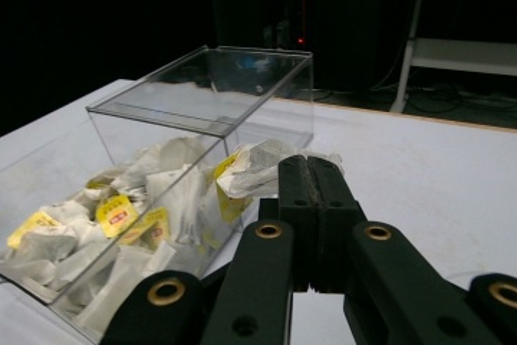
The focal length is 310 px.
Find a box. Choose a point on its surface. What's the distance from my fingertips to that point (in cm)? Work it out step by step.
Where the fingertips would meet: pixel (303, 196), depth ≈ 11.2 cm
Box: pixel (223, 99), depth ≈ 44.3 cm
Forward = object depth - fingertip depth = 44.3 - 11.2 = 33.1 cm
Right of the fingertips ≈ -8.8 cm
Down from the fingertips ≈ -11.3 cm
Total distance = √(forward² + right² + down²) = √(33.1² + (-8.8)² + (-11.3)²) = 36.1 cm
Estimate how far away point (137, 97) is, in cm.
32.6
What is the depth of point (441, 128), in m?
0.417
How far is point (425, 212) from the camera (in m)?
0.302
